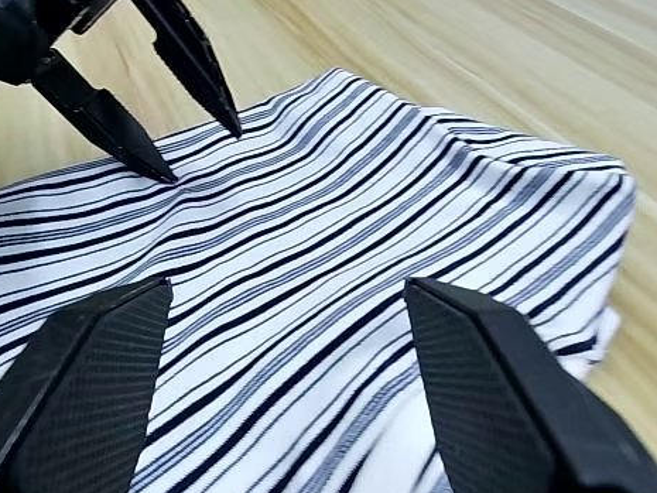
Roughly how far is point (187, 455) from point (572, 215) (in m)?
0.22

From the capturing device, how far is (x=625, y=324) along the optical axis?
8.04 inches

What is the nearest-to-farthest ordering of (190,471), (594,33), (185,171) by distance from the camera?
(190,471) → (185,171) → (594,33)

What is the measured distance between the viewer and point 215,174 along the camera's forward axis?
23.1 cm

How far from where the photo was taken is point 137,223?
19.8cm

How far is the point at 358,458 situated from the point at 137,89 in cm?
26.4

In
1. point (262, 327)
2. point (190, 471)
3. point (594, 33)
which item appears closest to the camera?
point (190, 471)

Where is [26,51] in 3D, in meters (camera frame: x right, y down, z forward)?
(-0.106, -0.068, 0.146)

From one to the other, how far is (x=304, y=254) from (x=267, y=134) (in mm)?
98

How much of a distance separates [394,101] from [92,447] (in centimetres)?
26.4

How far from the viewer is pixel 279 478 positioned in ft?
0.44

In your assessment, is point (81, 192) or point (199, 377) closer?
point (199, 377)

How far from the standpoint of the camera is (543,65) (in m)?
0.43

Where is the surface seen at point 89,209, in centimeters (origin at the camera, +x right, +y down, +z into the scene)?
(-11.5, -1.8, 20.0)

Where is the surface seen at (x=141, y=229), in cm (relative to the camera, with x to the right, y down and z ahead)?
(-8.8, -0.8, 19.6)

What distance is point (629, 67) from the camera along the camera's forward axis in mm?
458

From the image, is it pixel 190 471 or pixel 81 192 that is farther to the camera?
pixel 81 192

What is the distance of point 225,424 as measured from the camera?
14.3 cm

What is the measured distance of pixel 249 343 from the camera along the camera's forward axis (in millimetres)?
166

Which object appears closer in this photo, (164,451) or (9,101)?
(164,451)

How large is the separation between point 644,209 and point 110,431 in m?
0.31

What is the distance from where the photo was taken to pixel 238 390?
0.499 feet

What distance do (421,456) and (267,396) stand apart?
0.188 feet
